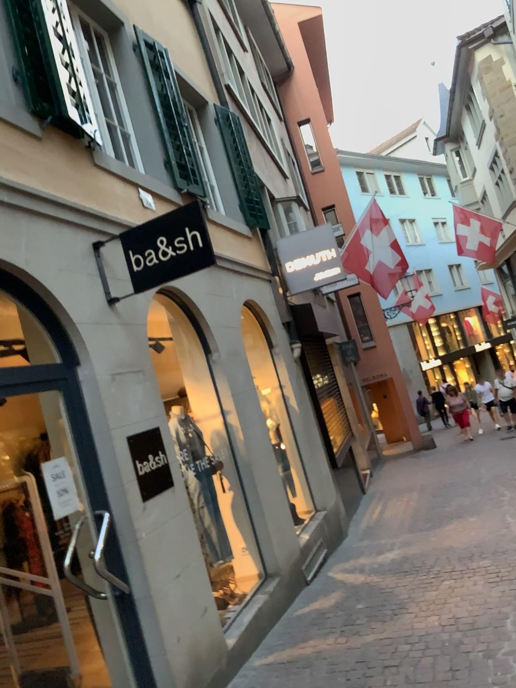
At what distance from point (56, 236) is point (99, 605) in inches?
85.0

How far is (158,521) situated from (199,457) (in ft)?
4.43

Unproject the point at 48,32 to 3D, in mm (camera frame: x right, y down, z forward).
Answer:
(-1356, -1982, 3744)

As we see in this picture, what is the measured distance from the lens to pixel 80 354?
3.31 m

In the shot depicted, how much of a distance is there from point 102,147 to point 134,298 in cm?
120

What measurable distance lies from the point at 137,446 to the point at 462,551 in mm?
3135

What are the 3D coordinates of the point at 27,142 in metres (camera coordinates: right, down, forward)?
(-1.34, -1.13, 3.36)

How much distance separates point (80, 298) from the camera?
3406 mm

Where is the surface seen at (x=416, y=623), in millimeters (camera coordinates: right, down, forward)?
(1063, 1907, 3820)

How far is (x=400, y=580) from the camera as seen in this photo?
4.65 m

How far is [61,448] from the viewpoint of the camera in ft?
11.0

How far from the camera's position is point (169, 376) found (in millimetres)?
4496

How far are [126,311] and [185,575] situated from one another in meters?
1.74

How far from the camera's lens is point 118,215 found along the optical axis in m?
4.20

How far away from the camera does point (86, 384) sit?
3314mm

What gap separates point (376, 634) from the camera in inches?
150

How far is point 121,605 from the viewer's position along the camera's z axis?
325cm

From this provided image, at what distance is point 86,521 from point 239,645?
5.26 feet
